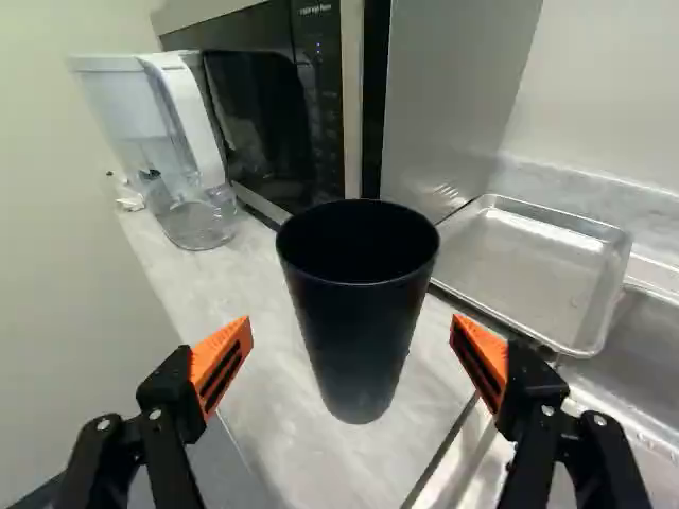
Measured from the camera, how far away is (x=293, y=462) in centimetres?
18.8

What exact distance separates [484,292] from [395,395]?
173 mm

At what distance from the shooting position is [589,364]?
23.3 cm

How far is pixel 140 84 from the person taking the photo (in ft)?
0.83

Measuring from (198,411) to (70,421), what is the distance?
3.249 ft

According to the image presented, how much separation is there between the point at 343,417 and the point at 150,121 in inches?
14.21

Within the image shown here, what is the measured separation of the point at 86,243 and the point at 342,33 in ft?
2.19

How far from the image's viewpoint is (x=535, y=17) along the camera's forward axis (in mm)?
336

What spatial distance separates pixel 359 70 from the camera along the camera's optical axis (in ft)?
0.62

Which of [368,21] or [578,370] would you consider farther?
[578,370]

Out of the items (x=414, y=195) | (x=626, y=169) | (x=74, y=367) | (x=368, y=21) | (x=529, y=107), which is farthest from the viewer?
(x=74, y=367)

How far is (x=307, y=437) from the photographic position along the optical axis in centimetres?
20.1

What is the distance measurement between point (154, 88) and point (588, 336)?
0.51 meters

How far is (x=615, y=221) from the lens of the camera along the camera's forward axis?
40.1cm

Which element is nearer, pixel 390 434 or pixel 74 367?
pixel 390 434

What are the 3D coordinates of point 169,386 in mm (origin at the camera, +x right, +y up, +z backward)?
(-74, -50, -104)

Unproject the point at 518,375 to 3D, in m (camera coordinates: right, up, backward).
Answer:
(0.074, -0.048, -0.108)

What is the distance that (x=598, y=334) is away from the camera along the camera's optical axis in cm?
24.0

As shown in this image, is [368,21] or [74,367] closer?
[368,21]

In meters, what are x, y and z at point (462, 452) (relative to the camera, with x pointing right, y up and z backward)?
(0.086, -0.140, -0.187)

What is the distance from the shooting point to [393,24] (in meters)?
0.18

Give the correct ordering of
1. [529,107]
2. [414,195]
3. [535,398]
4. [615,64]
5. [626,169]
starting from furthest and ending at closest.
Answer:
[529,107] > [626,169] > [615,64] > [414,195] > [535,398]

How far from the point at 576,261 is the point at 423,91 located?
1.033 feet
